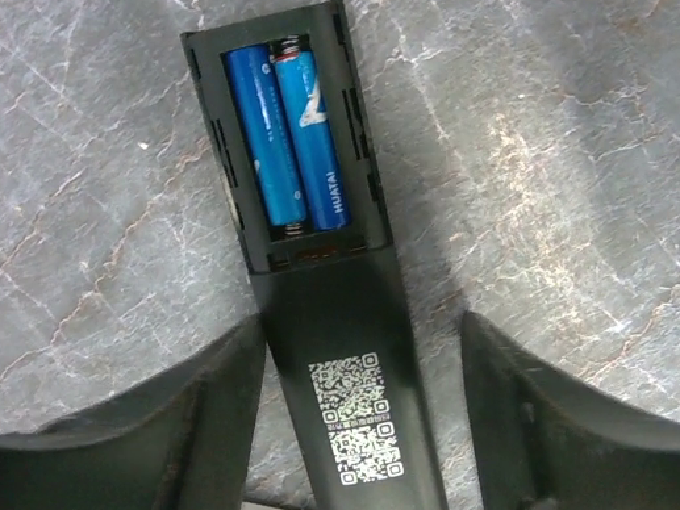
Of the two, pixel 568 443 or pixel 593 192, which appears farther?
pixel 593 192

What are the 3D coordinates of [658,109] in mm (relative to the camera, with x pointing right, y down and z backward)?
(83, -38, -130)

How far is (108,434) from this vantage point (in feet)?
0.230

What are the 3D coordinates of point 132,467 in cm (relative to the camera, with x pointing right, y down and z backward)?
(-2.2, 2.3, -5.6)

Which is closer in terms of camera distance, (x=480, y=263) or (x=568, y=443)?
(x=568, y=443)

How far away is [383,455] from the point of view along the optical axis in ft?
0.473

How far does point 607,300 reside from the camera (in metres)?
0.145

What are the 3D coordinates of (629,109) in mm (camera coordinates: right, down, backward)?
(76, -38, -130)

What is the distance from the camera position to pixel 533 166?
0.446 ft

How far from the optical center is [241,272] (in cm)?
14.9

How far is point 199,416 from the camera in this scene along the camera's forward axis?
0.265 feet

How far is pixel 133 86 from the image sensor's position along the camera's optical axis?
13.6 cm

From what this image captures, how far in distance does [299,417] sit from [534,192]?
8.9 centimetres

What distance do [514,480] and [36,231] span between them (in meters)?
0.139

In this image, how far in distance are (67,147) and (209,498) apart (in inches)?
4.09

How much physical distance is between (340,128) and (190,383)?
0.067 m

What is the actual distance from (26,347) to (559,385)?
15.1 cm

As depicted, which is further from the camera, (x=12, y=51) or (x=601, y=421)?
(x=12, y=51)

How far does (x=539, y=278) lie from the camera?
144 mm

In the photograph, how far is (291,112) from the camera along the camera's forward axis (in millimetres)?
124

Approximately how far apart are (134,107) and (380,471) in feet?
0.394
